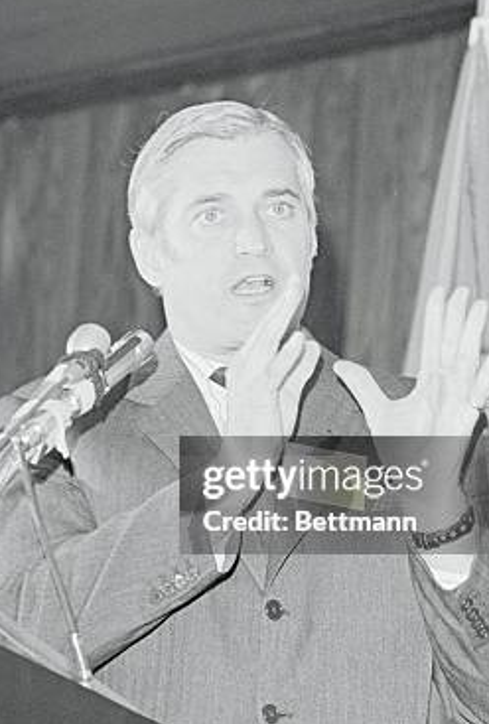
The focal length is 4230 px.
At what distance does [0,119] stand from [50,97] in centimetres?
9

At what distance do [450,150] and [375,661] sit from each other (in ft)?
3.69

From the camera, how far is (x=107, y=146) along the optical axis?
687 cm

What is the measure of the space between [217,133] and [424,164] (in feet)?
2.11

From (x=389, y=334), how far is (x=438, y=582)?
730 mm

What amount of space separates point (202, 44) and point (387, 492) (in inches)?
35.4

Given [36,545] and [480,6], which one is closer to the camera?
[36,545]

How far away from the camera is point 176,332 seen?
6.61m

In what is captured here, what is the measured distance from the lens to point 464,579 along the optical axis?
21.2 ft

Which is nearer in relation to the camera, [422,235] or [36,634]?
[36,634]

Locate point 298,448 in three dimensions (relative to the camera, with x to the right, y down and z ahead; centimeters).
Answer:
(8, 13, 656)

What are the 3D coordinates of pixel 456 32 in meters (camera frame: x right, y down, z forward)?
(0.37, -0.57, 7.29)

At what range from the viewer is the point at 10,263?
689 cm

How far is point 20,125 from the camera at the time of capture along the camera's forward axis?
22.9ft

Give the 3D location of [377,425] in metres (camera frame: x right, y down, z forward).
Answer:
(0.21, 0.10, 6.64)

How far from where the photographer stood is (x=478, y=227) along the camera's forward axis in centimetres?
730

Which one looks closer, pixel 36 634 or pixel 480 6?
pixel 36 634

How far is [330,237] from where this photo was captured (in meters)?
6.90

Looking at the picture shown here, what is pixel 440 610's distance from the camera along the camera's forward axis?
645 cm

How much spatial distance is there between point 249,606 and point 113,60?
3.32ft

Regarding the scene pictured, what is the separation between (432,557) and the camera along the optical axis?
6.49 m
